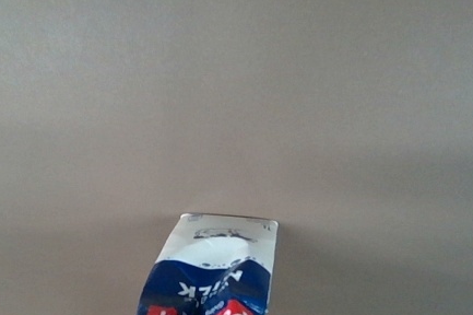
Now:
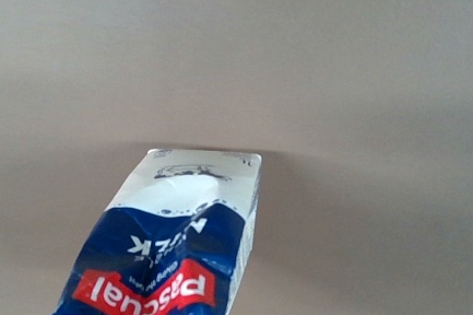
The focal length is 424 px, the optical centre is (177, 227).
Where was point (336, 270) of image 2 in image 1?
out of view
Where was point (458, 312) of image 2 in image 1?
out of view
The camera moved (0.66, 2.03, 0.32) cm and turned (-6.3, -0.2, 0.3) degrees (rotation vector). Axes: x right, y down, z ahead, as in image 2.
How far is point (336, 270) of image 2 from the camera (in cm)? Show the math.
Same point in image 1: out of view, so can't triangulate
Estimated depth ≈ 34.7 cm
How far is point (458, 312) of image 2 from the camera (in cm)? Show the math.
Same point in image 1: out of view, so can't triangulate
Estimated depth ≈ 34.1 cm
